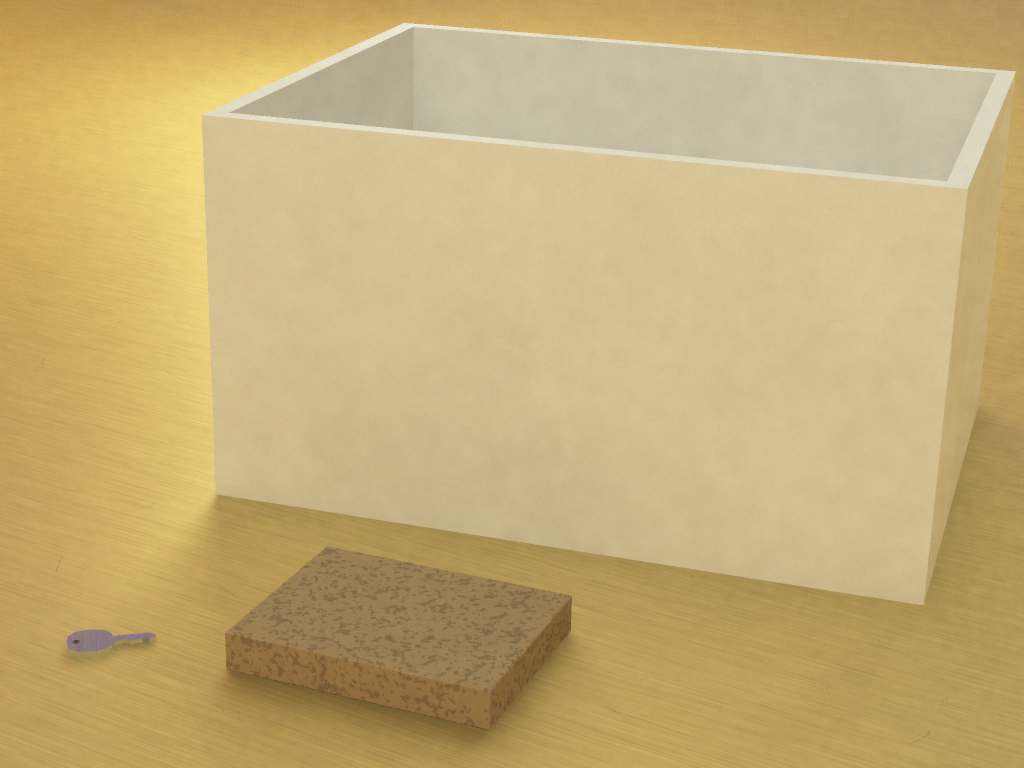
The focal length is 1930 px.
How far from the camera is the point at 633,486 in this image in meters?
1.02

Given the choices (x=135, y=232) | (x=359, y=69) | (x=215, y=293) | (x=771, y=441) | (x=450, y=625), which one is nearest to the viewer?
(x=450, y=625)

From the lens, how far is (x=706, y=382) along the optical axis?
0.99m

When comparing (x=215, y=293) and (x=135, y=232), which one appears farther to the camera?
(x=135, y=232)

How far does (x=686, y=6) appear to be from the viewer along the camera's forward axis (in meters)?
2.69

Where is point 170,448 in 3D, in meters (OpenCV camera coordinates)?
(-0.206, 0.039, 1.166)

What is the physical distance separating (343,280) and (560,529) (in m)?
0.18

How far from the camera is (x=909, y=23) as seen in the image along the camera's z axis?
2595mm

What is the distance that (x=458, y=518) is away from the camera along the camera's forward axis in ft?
3.48

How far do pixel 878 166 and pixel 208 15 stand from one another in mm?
1512

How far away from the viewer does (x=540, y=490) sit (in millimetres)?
1039

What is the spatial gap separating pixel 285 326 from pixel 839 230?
1.010 ft

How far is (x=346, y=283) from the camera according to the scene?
1.03 meters

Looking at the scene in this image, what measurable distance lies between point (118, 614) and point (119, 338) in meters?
0.42

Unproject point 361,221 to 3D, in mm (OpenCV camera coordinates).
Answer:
(-79, -86, 1019)

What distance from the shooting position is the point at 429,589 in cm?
95.2

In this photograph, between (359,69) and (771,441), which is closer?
(771,441)
